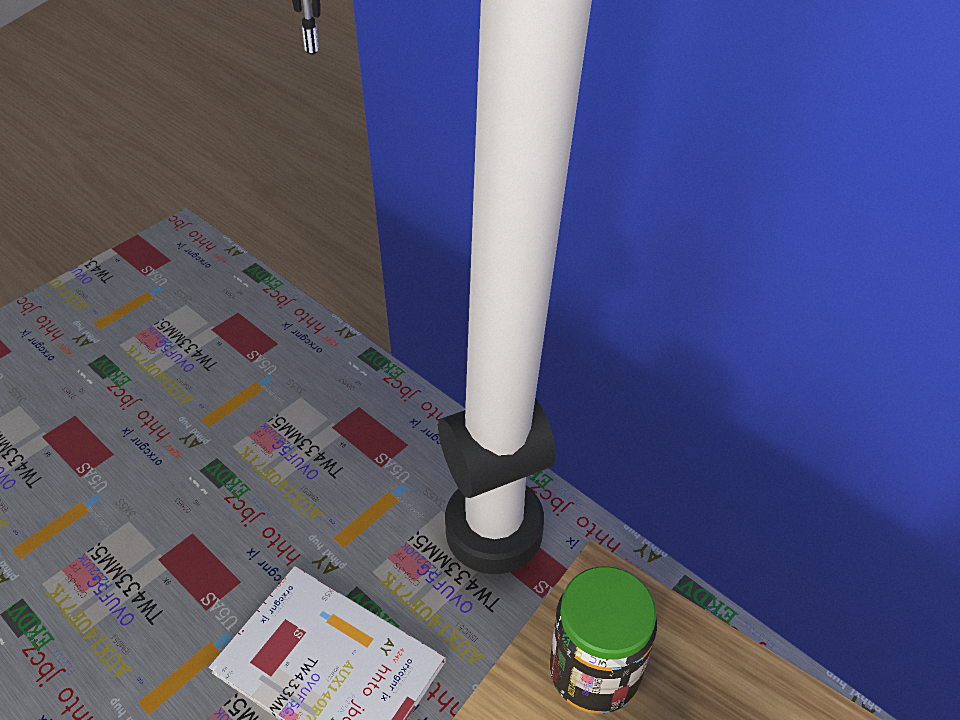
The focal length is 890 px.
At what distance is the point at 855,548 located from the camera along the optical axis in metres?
1.212

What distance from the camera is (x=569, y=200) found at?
122.4 cm

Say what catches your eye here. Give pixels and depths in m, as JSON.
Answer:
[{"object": "jar", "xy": [602, 639], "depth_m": 0.696}]

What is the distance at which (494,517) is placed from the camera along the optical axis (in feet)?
2.715

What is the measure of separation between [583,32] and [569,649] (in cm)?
47.3

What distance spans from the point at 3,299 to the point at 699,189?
175.5 cm

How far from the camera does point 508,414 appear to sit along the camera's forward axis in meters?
0.708

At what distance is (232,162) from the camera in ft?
8.191

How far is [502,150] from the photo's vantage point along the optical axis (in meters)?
0.506

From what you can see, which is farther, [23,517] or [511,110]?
[23,517]

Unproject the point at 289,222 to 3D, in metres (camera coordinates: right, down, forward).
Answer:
(-0.495, -0.357, 2.317)

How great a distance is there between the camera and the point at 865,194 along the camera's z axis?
909 mm

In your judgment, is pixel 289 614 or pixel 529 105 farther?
pixel 289 614

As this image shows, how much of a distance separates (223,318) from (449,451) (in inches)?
17.82

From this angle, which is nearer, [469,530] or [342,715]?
[342,715]

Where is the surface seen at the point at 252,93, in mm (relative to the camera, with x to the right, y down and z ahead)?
(-699, -819, 2741)

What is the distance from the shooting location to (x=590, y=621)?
0.706m

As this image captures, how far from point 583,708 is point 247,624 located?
1.026 ft
